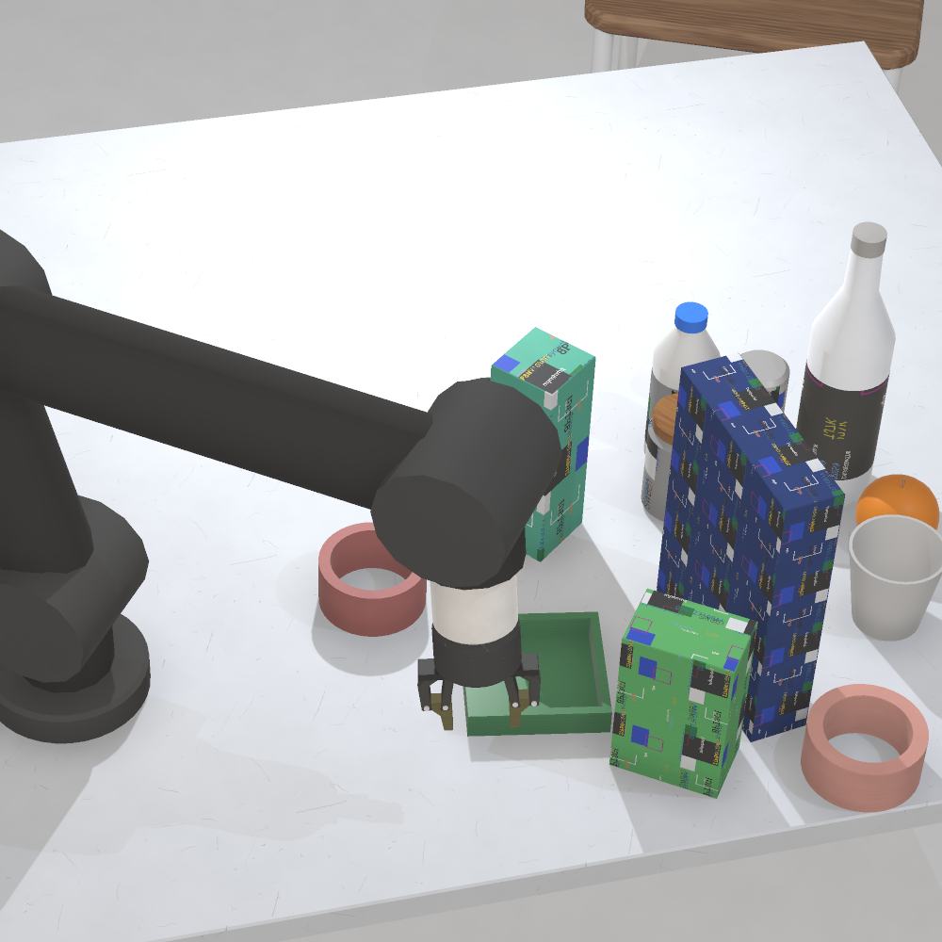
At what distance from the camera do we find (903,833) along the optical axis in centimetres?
322.4

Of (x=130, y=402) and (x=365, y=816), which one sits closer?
(x=130, y=402)

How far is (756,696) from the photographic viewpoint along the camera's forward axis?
235.1 centimetres

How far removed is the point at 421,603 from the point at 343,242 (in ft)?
1.776

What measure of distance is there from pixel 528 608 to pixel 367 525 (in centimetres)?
16.3

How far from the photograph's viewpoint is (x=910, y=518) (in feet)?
8.130

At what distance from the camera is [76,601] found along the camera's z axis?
2271 millimetres

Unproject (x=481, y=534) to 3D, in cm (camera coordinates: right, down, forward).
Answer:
(0.8, 4.7, 204.4)

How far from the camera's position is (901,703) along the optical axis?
7.757ft

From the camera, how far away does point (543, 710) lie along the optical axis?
7.792ft

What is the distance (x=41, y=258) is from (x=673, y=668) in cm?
92.0

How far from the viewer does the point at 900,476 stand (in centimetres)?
254.5

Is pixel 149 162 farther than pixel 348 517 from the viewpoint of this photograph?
Yes

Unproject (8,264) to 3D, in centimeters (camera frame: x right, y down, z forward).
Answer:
(-35.8, -16.0, 215.4)

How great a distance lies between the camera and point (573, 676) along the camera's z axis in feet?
7.991

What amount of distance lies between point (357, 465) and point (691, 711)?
1.294ft

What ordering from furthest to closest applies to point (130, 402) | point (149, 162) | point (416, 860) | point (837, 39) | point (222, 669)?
1. point (837, 39)
2. point (149, 162)
3. point (222, 669)
4. point (416, 860)
5. point (130, 402)

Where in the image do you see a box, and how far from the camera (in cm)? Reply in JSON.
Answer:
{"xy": [751, 531], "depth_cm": 227.6}

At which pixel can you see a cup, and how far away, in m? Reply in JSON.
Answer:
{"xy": [893, 575], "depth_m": 2.513}
